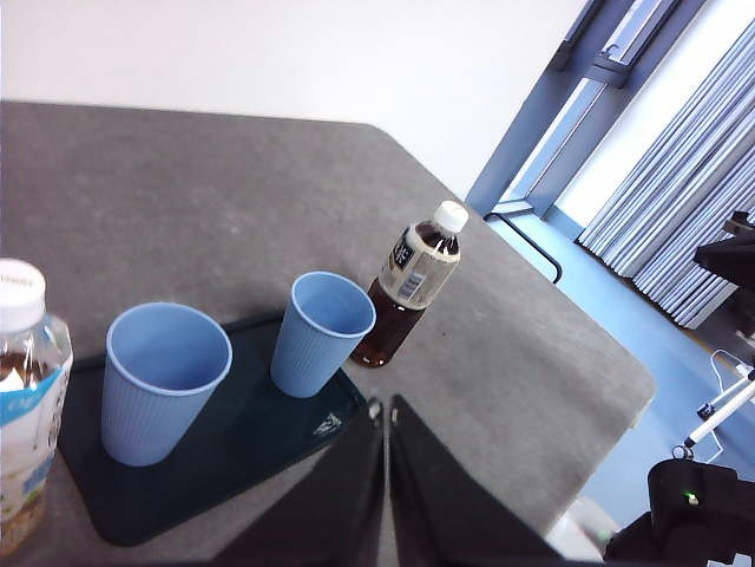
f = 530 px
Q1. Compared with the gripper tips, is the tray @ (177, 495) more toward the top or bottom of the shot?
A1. bottom

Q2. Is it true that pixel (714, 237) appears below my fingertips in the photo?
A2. no

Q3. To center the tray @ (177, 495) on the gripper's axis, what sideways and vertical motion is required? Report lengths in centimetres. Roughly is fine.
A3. left 16 cm, then down 23 cm

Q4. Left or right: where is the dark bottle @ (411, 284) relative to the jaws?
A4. right

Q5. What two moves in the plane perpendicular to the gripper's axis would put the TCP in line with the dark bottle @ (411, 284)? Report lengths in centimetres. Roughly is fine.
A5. right 2 cm, then down 12 cm

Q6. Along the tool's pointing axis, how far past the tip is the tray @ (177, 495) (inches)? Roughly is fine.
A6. ~9 in

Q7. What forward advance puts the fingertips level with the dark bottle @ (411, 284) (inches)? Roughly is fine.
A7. ~16 in

